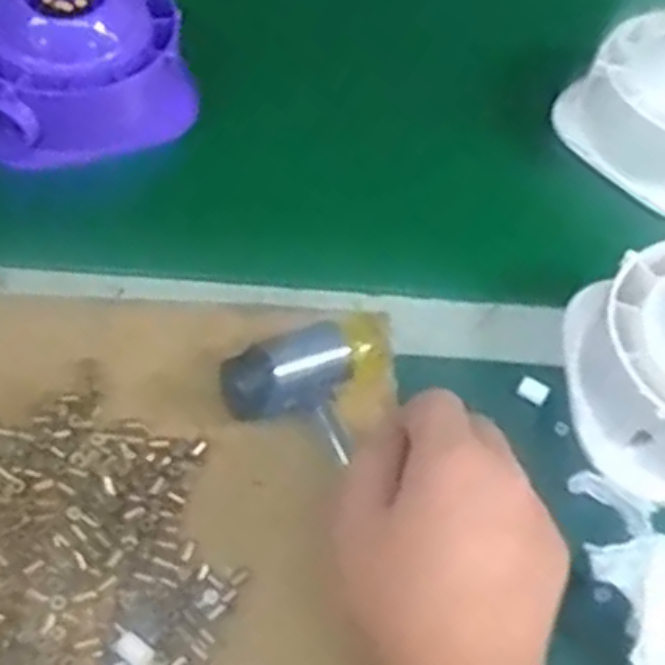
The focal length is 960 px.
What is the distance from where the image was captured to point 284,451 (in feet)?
1.508

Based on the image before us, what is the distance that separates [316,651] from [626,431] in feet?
0.641

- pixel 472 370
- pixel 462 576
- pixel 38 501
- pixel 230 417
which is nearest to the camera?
pixel 462 576

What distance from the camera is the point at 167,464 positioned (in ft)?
1.436

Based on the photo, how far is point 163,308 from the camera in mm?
507

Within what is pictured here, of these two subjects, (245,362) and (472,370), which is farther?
(472,370)

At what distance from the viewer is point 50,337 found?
49.5cm

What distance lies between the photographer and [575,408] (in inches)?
19.43

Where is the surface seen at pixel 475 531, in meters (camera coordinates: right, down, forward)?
(0.054, 0.076, 0.372)

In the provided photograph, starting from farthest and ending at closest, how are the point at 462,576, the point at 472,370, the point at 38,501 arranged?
1. the point at 472,370
2. the point at 38,501
3. the point at 462,576

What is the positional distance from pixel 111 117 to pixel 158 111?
35 mm

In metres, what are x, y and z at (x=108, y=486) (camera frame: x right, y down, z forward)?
(-0.101, 0.069, 0.425)

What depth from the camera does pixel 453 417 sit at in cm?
40.8

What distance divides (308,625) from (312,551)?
0.034 metres

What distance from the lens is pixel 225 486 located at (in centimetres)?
44.3

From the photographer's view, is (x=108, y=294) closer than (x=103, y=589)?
No

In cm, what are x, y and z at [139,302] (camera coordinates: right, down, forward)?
(-10.4, -1.6, 50.9)

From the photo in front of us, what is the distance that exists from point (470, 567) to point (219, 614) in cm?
11.1

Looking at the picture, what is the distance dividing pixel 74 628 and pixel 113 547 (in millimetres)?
38

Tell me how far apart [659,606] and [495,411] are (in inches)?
5.02

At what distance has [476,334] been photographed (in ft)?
1.723

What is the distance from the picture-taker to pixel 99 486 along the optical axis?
0.424 meters

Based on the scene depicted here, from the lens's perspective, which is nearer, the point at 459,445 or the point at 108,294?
the point at 459,445
